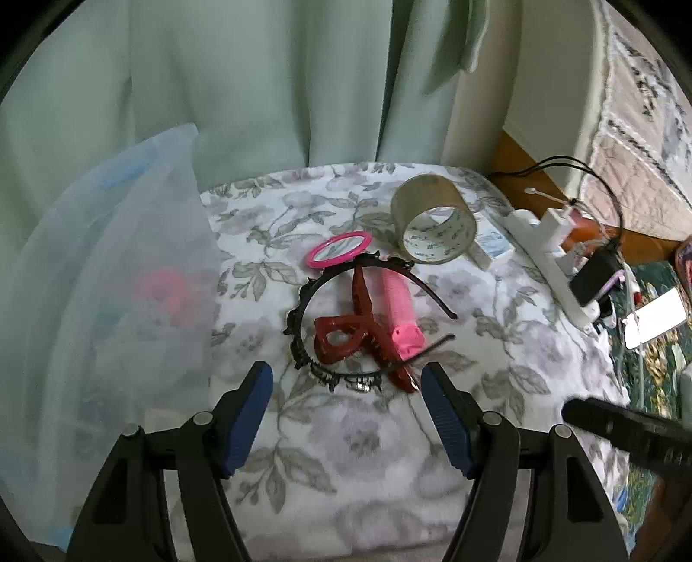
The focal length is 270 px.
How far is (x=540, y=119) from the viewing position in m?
0.238

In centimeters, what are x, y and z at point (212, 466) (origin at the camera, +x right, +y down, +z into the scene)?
(-3.6, 4.7, 5.5)

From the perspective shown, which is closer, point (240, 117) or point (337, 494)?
point (337, 494)

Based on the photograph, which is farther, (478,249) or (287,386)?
(478,249)

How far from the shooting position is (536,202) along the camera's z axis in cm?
29.7

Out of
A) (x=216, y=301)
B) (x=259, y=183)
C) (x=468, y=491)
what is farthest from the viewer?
(x=259, y=183)

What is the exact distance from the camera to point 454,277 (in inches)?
10.87

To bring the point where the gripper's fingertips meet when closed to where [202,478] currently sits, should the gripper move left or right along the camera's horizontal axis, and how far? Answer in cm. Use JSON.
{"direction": "left", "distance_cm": 3.6}

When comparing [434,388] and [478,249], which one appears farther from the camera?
[478,249]

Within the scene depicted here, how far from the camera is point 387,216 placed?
0.338 metres

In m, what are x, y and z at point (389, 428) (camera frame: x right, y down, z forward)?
(0.035, 0.105, 0.190)

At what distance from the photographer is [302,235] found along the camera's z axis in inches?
12.54

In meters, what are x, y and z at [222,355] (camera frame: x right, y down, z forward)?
(-0.114, 0.057, 0.229)

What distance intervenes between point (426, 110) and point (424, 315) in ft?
1.050

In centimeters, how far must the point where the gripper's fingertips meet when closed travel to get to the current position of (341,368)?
9.5

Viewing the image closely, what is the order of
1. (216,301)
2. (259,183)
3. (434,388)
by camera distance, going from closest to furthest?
(434,388)
(216,301)
(259,183)

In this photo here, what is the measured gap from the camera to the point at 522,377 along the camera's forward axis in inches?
8.03

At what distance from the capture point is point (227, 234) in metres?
0.326

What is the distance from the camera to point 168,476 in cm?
15.4

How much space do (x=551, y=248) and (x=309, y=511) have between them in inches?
14.90

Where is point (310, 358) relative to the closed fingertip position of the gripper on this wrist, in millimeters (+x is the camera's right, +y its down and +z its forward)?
(-27, 18, 83)

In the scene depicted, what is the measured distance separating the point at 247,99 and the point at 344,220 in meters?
0.222

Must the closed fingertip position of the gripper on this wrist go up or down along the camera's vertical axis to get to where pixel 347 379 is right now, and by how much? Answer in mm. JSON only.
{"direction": "down", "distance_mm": 34}

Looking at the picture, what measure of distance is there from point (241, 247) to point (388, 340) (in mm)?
212

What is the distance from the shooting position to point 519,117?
0.917 feet

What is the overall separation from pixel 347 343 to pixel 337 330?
1.9 centimetres

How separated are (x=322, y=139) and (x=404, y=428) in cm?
38.5
